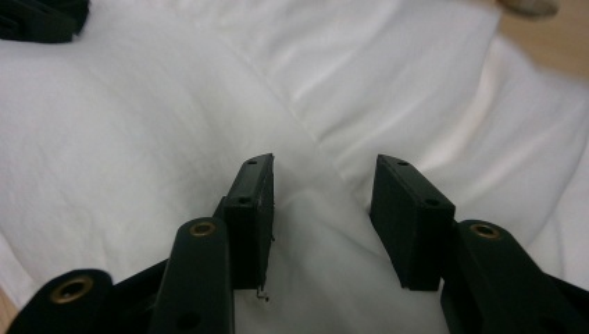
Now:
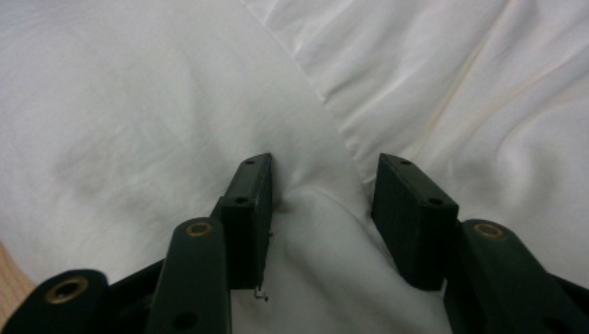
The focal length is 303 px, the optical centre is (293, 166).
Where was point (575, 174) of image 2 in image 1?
hidden
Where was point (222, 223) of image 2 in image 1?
on the gripper
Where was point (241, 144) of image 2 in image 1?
hidden
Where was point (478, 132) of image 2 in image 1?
hidden
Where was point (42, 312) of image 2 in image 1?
on the gripper
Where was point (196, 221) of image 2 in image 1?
on the gripper
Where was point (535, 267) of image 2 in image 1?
on the gripper
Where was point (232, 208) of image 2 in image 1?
on the gripper
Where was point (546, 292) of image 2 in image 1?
on the gripper
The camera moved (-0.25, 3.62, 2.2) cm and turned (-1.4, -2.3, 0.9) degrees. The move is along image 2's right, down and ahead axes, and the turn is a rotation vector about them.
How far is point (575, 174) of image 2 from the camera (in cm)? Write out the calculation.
In image 1: hidden, so can't triangulate
Depth by eye ≈ 11.8 cm
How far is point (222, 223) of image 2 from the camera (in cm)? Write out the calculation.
In image 1: it moves with the camera, so can't triangulate
Depth by eye ≈ 7.8 cm
